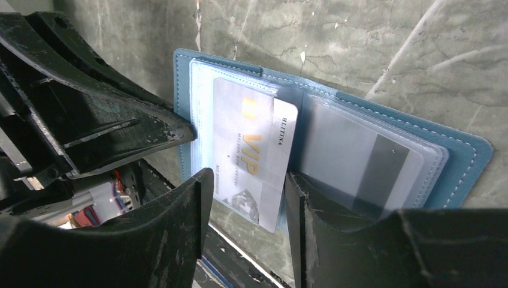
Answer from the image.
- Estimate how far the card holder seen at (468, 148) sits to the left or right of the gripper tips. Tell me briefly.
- For the card holder seen at (468, 148): 3.1 in right.
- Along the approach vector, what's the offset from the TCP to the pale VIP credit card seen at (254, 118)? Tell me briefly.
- About 0.6 in, forward only.
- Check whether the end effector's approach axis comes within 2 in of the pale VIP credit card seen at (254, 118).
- Yes
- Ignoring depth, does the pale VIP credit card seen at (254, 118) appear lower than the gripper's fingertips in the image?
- No.
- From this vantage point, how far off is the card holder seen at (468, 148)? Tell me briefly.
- Looks like 3.5 in.
